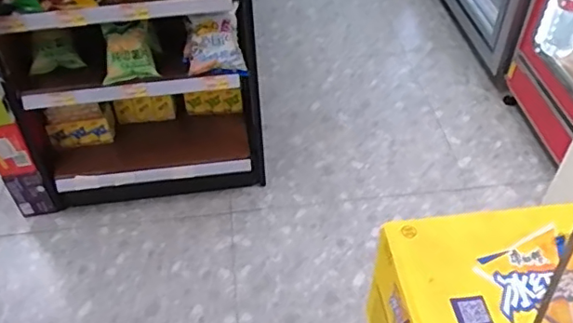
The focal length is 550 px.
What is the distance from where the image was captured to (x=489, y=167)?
1928mm

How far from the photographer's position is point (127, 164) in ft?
6.055

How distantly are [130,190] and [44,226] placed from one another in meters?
0.332

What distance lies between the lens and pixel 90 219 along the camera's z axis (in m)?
1.856

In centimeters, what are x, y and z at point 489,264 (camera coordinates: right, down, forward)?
(25.0, 12.7, 68.7)

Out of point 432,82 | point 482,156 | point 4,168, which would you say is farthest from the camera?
point 432,82

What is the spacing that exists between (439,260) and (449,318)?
3.12 inches

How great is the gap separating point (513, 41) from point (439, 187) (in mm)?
640

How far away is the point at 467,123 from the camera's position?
2053 millimetres

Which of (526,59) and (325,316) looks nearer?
(325,316)

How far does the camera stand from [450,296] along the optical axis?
0.658m

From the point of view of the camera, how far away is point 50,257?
1748mm

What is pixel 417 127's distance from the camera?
2.050 metres

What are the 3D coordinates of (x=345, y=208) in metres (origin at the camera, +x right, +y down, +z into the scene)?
(0.192, 0.151, 1.797)

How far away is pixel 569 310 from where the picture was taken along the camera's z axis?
63.6cm

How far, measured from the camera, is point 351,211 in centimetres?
178.4

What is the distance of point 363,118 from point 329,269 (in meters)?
0.683

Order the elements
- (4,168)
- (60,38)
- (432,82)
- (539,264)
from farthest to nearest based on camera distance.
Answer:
(432,82)
(4,168)
(60,38)
(539,264)

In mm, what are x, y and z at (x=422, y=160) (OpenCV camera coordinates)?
(473, -4, 1927)

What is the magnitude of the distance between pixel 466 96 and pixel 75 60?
1443mm

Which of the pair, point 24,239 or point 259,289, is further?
point 24,239

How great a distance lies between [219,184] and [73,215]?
52.5 cm

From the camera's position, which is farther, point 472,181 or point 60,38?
point 472,181
